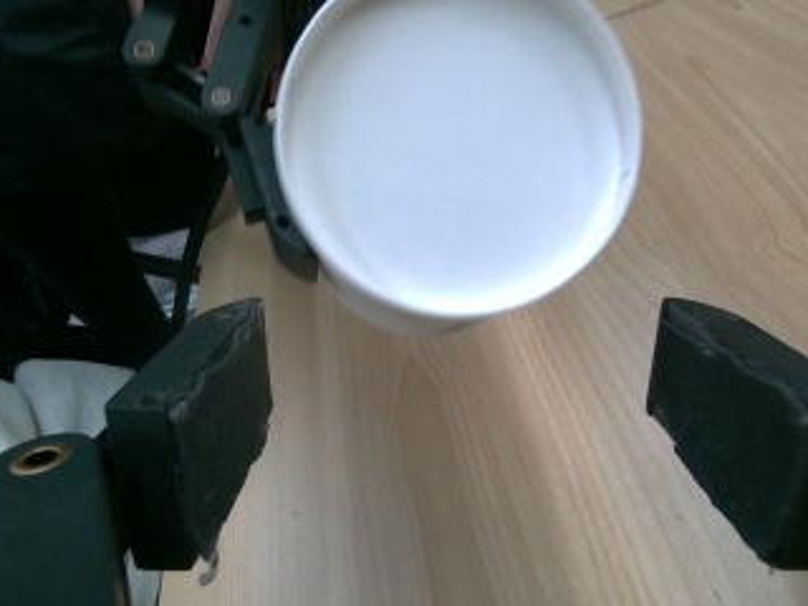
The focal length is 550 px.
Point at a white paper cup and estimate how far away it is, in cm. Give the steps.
Position in the image: (458, 107)
Endpoints: (279, 166), (637, 166)
Span in pixels = 637 − 279 = 358 px
Physical span ≈ 5.3 cm
Distance from the camera = focal length × physical span ÷ span in pixels = 550 × 5.3 ÷ 358 = 8.1 cm
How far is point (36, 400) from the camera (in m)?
0.32
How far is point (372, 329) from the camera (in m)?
0.29
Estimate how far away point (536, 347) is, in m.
0.25
